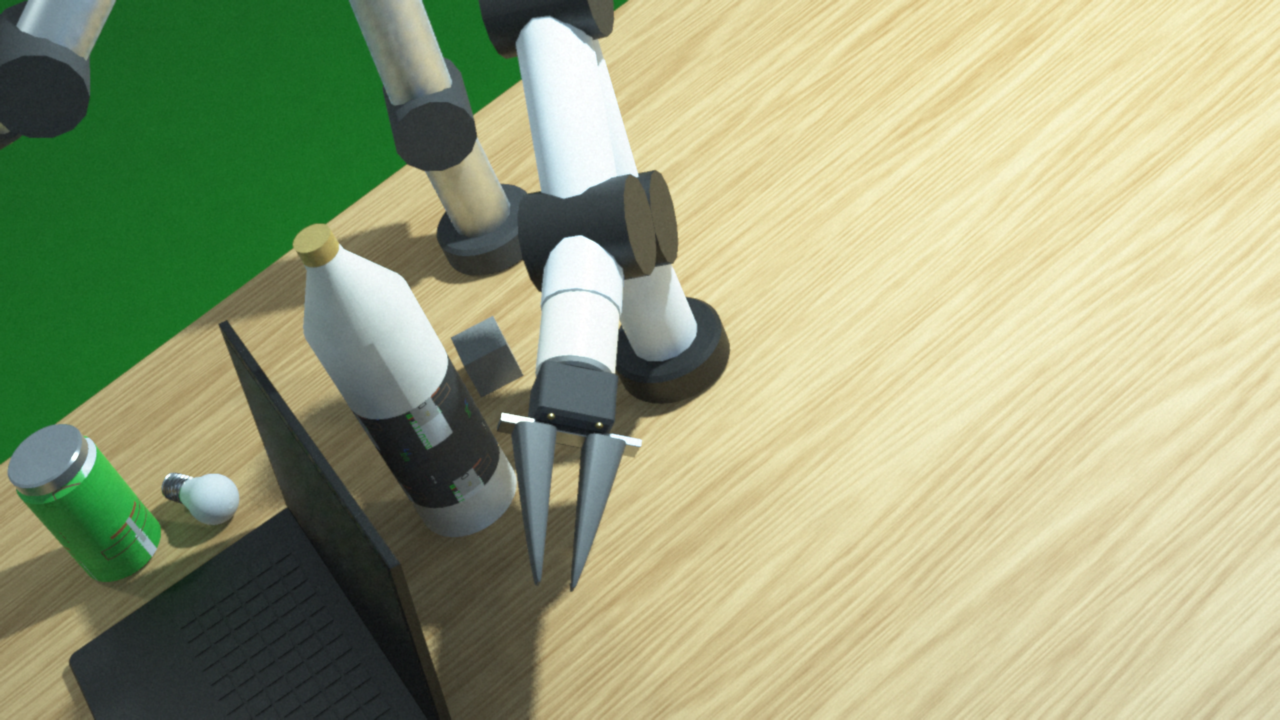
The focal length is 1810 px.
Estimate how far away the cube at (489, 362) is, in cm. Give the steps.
True size ≈ 5.9 cm
Edge pixels: (472, 327), (501, 386)
Size in the image = √((501 - 472)² + (386 - 327)²) = 66 px
Distance = focal length · true size / size in the image = 1810 · 5.9 / 66 = 161.8 cm
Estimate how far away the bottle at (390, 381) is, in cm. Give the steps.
True size ≈ 8.5 cm
Edge pixels: (350, 407), (442, 348)
Size in the image = √((442 - 350)² + (407 - 348)²) = 109 px
Distance = focal length · true size / size in the image = 1810 · 8.5 / 109 = 141.1 cm
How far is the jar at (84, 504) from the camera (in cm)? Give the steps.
True size ≈ 15.1 cm
Edge pixels: (29, 437), (139, 569)
Size in the image = √((139 - 29)² + (569 - 437)²) = 172 px
Distance = focal length · true size / size in the image = 1810 · 15.1 / 172 = 158.9 cm
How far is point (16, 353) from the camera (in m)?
3.267
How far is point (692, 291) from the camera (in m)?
1.630
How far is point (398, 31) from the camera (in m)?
1.556
